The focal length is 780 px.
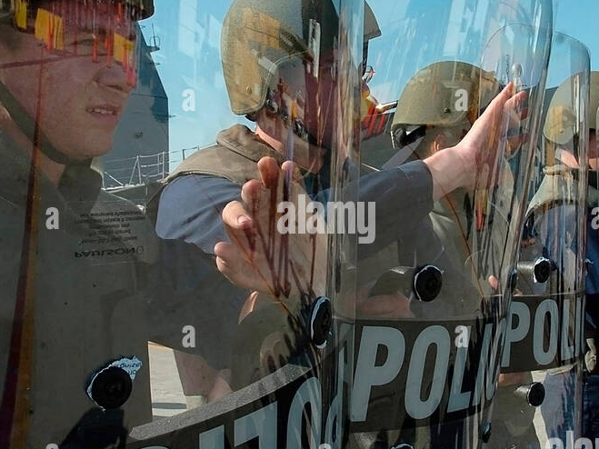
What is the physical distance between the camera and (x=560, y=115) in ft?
7.09

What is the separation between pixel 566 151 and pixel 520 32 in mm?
638

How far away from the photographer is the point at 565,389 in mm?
2285

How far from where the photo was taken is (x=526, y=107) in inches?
65.6

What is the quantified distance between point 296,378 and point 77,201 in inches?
14.3

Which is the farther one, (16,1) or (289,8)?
(289,8)

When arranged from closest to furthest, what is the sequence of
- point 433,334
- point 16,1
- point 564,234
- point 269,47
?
point 16,1 → point 269,47 → point 433,334 → point 564,234

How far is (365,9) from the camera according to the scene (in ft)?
5.37

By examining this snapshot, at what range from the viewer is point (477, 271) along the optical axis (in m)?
1.59

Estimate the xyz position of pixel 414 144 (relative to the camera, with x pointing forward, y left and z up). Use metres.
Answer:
(1.80, -0.27, 0.18)

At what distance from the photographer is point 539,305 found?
2.09 m

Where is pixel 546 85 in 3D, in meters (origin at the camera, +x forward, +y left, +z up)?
(1.78, -0.56, 0.31)

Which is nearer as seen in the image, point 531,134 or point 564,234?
point 531,134

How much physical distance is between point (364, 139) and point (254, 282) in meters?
0.94

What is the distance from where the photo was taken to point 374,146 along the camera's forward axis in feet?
7.14

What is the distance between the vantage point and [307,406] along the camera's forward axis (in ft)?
3.40

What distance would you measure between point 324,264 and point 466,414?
2.07ft

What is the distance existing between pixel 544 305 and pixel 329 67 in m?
1.24

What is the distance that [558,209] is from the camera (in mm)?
2108

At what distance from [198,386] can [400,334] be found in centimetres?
63

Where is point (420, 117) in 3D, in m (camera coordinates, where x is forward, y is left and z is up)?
(1.71, -0.26, 0.23)

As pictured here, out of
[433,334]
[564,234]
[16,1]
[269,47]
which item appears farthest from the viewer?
[564,234]

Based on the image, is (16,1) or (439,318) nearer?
(16,1)
